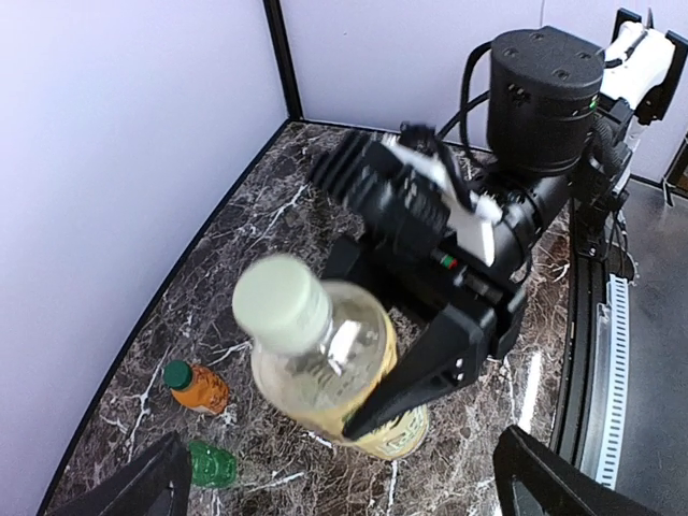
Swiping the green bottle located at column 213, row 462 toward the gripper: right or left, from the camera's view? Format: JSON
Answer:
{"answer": "right"}
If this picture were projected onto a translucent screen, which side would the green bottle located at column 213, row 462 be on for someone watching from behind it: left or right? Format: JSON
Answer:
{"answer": "right"}
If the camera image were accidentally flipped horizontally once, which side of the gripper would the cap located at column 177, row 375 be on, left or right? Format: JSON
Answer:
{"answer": "right"}
